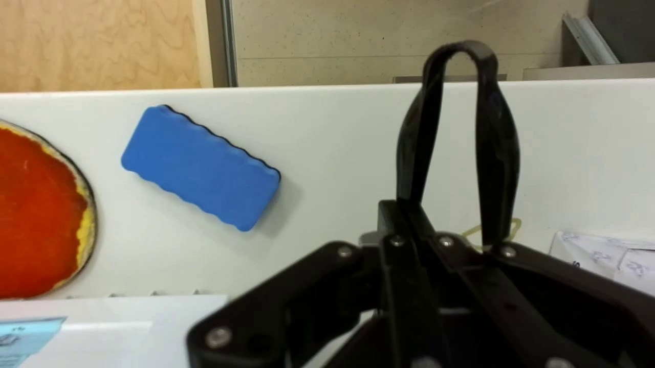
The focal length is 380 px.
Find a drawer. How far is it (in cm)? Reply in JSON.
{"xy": [103, 45], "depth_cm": 41.7}
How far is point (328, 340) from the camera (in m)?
0.11
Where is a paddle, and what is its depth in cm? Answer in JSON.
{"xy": [38, 214], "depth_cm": 28.9}
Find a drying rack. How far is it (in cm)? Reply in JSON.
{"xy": [148, 343], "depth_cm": 23.2}
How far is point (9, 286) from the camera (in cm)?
30.4
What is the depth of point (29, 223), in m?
0.29
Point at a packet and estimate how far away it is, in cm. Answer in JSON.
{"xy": [593, 250], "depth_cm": 29.6}
